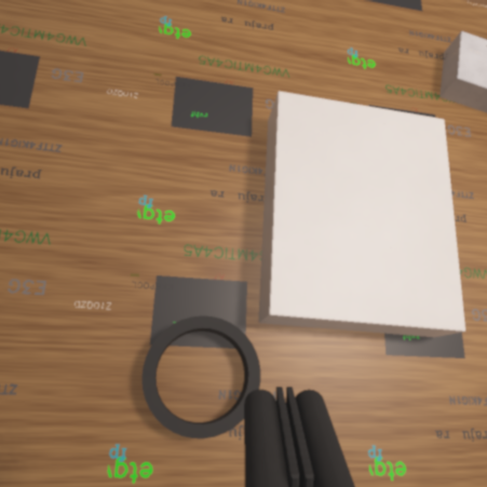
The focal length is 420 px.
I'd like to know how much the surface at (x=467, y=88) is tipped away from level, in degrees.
89 degrees

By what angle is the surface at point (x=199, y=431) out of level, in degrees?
0 degrees

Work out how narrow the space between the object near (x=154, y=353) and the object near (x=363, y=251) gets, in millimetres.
21 millimeters

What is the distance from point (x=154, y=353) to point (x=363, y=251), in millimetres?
200 millimeters

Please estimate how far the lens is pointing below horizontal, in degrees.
69 degrees

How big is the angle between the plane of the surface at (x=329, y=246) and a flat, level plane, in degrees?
0 degrees

